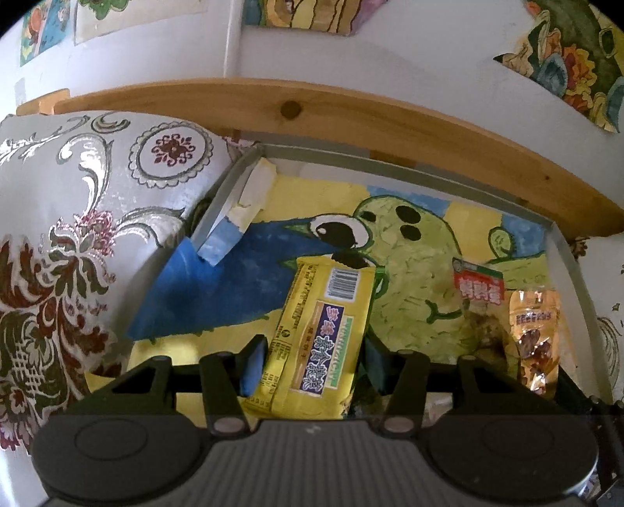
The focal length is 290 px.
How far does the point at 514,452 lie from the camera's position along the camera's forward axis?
0.138 ft

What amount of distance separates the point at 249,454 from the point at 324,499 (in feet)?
0.064

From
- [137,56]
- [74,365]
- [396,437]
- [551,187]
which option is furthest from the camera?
[137,56]

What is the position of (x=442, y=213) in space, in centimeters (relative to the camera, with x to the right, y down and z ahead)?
(12.9, -5.8, 26.8)

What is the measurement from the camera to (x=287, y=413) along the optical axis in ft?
0.411

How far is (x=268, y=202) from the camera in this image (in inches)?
10.11

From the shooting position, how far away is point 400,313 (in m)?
0.203

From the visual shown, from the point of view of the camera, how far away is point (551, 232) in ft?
0.829

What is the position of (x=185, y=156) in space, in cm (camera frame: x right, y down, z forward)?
(-10.6, -9.3, 20.6)

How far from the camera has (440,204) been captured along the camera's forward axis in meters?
0.272

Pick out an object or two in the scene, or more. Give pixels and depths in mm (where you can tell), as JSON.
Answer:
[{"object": "yellow snack packet", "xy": [320, 332], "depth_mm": 144}, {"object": "golden packet", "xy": [534, 332]}, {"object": "wooden rail", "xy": [312, 113], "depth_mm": 246}, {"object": "red-topped packet", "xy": [477, 288], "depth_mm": 199}, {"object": "grey tray", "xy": [565, 265]}]

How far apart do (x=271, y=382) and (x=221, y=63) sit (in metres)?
0.345

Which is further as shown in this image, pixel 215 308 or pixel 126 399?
pixel 215 308

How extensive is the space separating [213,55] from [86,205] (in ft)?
0.793

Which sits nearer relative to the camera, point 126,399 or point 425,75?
point 126,399

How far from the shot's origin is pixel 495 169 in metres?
0.245

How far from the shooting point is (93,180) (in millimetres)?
161

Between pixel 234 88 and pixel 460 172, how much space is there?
242mm
